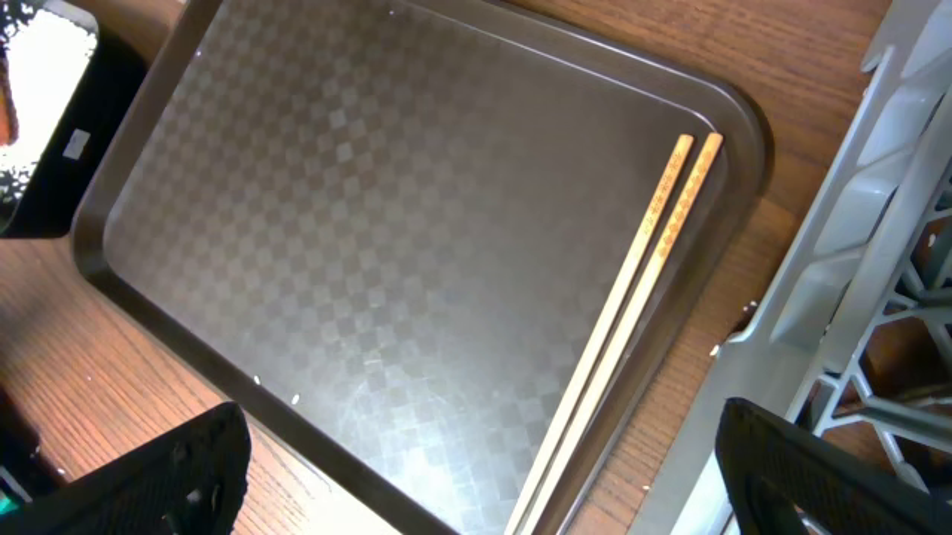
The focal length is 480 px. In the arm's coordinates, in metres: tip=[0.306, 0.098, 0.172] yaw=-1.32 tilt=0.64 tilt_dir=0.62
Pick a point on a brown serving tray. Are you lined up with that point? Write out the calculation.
Brown serving tray: at (359, 217)
Where the gripper would land if it went straight down: (556, 380)
Gap right in the image ~ -0.124 m
Gap up in the image ~ 0.100 m
Image right, in the arm's axes = (cos(yaw), sin(yaw)) = (cos(-1.32), sin(-1.32)) = (0.248, -0.969)
Image up, in the arm's axes = (-sin(yaw), cos(yaw)) = (0.969, 0.248)
Move = gap right * image right + gap up * image up = -0.124 * (0.248, -0.969) + 0.100 * (0.969, 0.248) = (0.066, 0.145) m
Target = tip + move = (0.306, 0.098) + (0.066, 0.145) = (0.372, 0.243) m
Distance to move = sqrt(0.066**2 + 0.145**2) = 0.159 m
Lined up (within 0.02 m)? 0.159 >= 0.02, so no
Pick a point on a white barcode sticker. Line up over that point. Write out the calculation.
White barcode sticker: at (81, 135)
Where the gripper would land if it went straight down: (556, 380)
Gap right in the image ~ -0.349 m
Gap up in the image ~ 0.171 m
Image right, in the arm's axes = (cos(yaw), sin(yaw)) = (cos(-1.32), sin(-1.32)) = (0.248, -0.969)
Image up, in the arm's axes = (-sin(yaw), cos(yaw)) = (0.969, 0.248)
Move = gap right * image right + gap up * image up = -0.349 * (0.248, -0.969) + 0.171 * (0.969, 0.248) = (0.079, 0.381) m
Target = tip + move = (0.306, 0.098) + (0.079, 0.381) = (0.385, 0.479) m
Distance to move = sqrt(0.079**2 + 0.381**2) = 0.389 m
Lined up before moving (within 0.02 m)? 0.389 >= 0.02, so no
